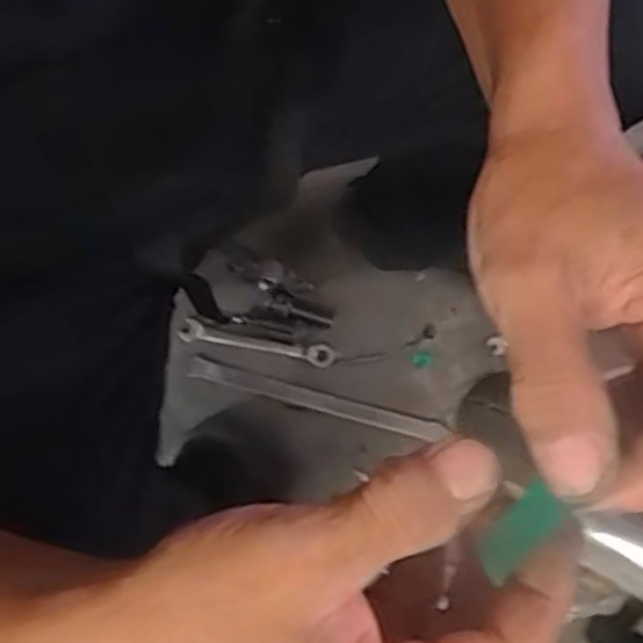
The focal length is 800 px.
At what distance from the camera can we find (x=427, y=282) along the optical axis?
2.981ft

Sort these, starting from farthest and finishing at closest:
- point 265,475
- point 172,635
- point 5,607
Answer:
1. point 265,475
2. point 5,607
3. point 172,635

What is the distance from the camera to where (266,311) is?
883mm

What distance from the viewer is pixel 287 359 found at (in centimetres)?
88.6

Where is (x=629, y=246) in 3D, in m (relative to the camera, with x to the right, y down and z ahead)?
(0.089, -0.022, 0.227)

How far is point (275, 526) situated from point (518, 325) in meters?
0.090

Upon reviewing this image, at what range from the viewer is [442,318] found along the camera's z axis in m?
0.898

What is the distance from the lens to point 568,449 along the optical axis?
0.745ft

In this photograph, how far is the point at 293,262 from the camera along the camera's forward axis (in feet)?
2.958

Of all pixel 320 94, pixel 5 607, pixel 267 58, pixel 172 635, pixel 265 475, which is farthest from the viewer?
pixel 265 475

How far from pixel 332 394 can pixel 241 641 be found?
0.655 m

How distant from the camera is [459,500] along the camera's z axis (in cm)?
22.9

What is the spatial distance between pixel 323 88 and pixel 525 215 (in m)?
0.313

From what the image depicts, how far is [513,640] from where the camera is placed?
0.740 feet

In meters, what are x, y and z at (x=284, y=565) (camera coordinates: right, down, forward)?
(-0.010, 0.067, 0.220)

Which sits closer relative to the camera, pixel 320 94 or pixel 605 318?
pixel 605 318

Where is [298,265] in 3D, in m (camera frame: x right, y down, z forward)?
(-0.026, -0.064, 0.903)

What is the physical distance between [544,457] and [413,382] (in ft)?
2.118

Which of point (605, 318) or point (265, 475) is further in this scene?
point (265, 475)

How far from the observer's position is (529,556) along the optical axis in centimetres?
23.7

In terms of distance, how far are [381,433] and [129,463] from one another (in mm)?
455

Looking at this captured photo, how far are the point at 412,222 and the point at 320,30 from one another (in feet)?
1.014

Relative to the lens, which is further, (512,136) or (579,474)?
(512,136)
